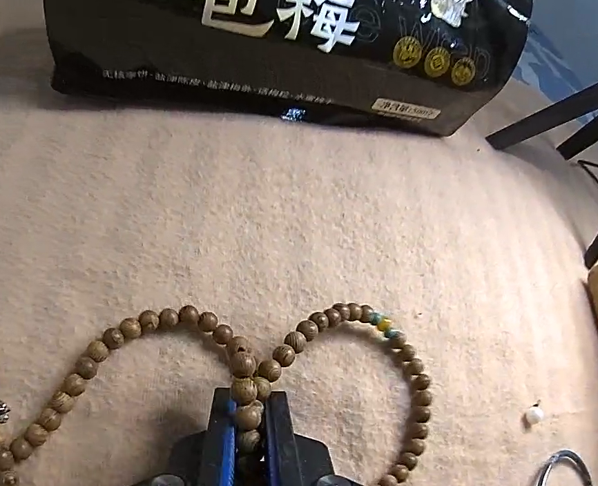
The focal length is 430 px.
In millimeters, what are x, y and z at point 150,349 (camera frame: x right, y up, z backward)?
(-47, -34, -128)

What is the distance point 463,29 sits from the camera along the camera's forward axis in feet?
0.636

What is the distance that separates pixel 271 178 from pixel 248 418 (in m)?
0.109

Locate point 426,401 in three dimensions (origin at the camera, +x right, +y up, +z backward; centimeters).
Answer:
(5.1, -6.0, -15.3)

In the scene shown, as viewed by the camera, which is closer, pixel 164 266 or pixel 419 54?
pixel 164 266

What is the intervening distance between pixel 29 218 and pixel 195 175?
0.227 feet

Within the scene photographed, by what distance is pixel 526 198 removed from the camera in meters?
0.273

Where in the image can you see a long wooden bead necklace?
(415,384)

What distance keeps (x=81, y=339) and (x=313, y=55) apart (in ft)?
0.492

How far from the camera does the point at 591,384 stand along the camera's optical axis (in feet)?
0.681

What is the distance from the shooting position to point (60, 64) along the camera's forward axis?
0.156m

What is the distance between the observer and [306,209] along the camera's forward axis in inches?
7.23

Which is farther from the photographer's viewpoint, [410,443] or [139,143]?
[139,143]

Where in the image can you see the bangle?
[587, 481]

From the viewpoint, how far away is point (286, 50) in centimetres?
17.4

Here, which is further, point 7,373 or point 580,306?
point 580,306

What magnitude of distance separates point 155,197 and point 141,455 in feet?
0.314

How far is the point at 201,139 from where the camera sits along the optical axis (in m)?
0.183

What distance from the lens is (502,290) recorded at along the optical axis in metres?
0.209
